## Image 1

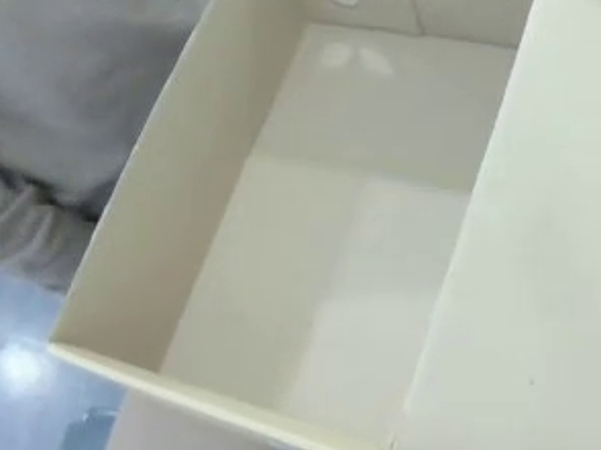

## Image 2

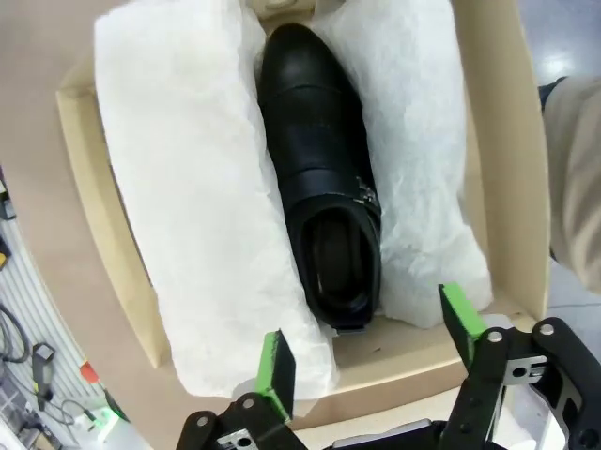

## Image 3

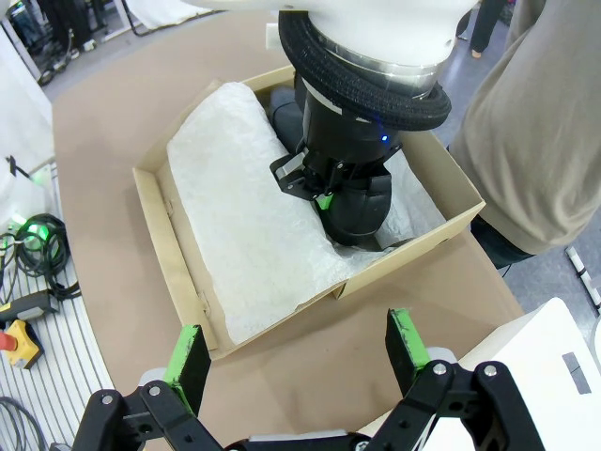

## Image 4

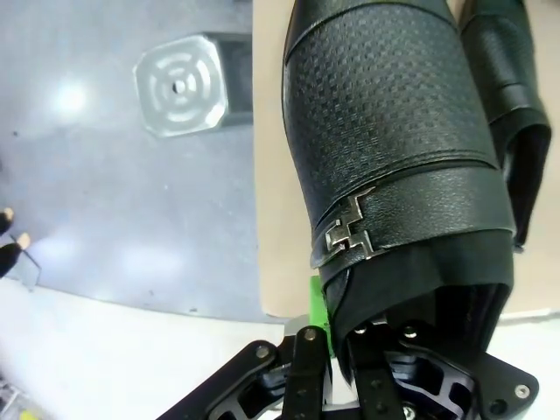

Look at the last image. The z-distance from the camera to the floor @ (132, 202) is 1372 mm.
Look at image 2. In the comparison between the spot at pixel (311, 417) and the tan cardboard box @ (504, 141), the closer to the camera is the tan cardboard box @ (504, 141).
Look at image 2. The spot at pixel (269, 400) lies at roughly 103 mm from the camera.
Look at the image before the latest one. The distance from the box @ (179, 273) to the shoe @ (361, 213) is 275 mm.
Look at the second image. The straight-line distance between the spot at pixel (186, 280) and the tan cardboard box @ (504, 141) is 303 mm.
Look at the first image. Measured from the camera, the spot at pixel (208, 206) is 533 mm away.
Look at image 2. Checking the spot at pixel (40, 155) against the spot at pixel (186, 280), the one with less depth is the spot at pixel (186, 280).
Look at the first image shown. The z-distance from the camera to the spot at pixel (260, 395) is 482 mm.
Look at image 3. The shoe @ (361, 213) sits 322 mm from the camera.
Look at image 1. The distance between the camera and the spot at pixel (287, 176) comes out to 546 mm.
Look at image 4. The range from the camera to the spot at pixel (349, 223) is 107 mm.
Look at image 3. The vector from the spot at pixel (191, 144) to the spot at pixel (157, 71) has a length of 322 mm.
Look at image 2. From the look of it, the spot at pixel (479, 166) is 320 mm from the camera.
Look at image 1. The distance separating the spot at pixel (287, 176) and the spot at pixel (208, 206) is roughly 63 mm.
